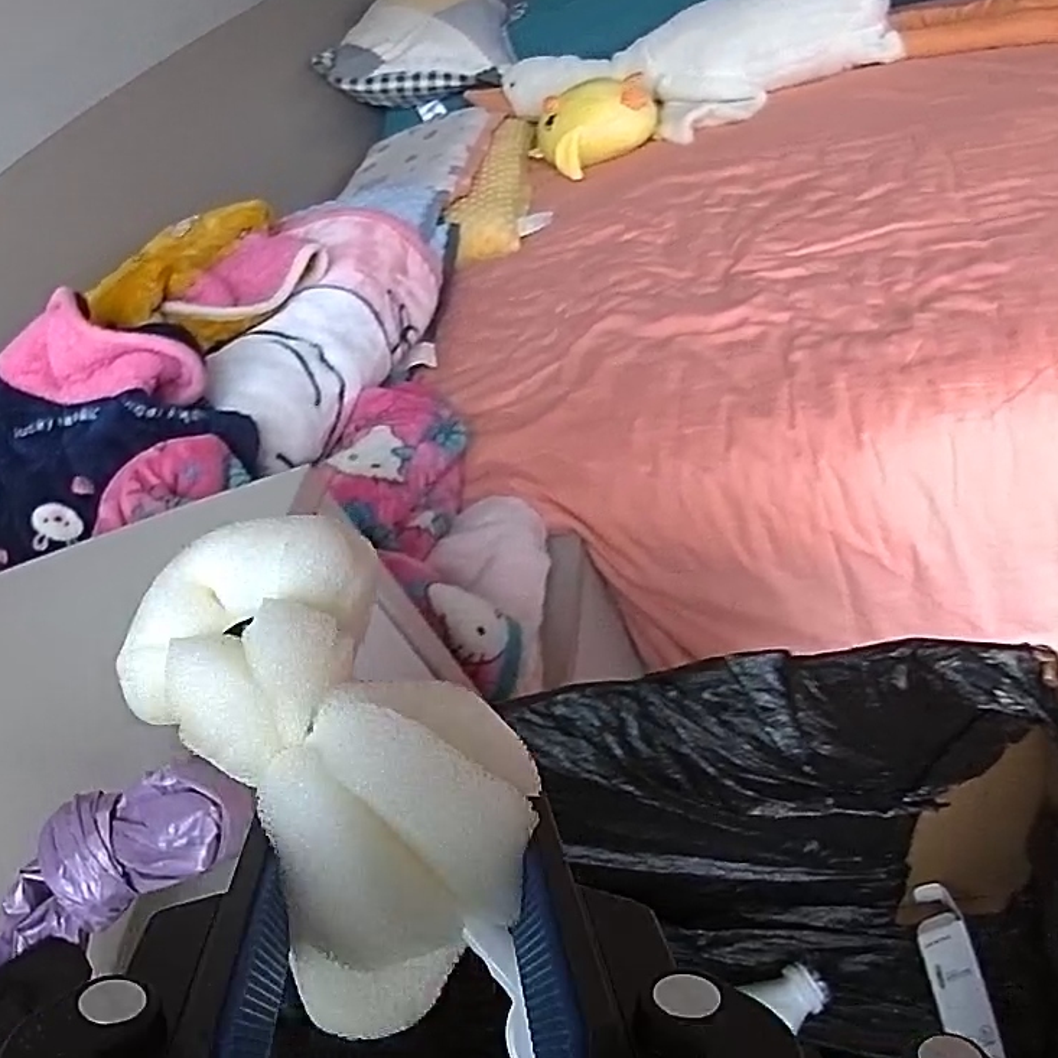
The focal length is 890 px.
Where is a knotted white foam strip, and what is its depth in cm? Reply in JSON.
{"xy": [345, 739], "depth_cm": 11.3}
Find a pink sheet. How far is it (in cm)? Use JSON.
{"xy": [980, 335], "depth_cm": 64.8}
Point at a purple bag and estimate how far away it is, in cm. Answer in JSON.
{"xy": [114, 855], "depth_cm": 19.4}
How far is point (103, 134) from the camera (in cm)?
102.0
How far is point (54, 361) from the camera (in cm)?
67.2
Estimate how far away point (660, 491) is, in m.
0.762
